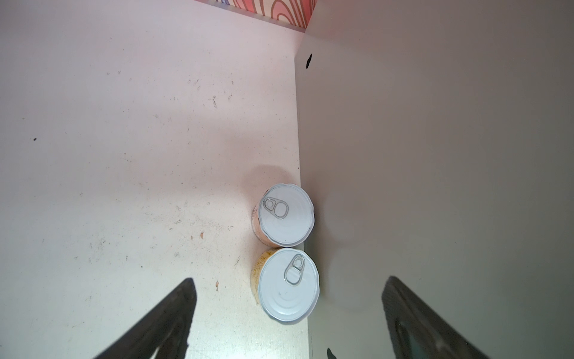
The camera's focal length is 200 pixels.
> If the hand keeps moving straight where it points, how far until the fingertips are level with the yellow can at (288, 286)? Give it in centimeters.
9.1 centimetres
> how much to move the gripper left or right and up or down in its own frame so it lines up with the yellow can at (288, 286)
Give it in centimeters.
right by 0.2 centimetres / down by 12.0 centimetres
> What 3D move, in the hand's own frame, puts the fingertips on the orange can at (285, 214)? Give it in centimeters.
left by 0.1 centimetres / down by 6.6 centimetres / forward by 14.5 centimetres
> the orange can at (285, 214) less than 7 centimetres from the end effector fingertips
no
